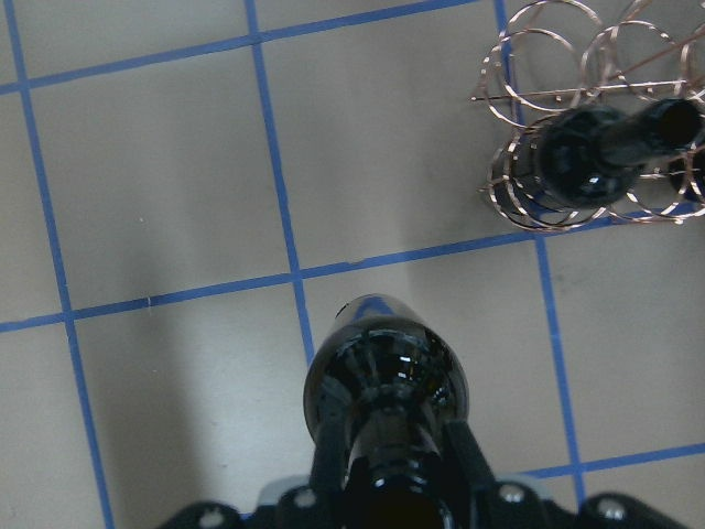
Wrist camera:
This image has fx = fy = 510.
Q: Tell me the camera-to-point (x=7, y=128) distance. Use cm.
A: 51.9
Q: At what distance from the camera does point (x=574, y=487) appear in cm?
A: 51.0
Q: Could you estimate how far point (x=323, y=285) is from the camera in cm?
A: 51.2
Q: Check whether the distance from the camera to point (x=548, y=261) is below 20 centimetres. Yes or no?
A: No
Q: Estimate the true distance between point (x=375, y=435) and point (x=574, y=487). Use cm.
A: 44.7
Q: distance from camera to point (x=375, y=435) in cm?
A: 15.7
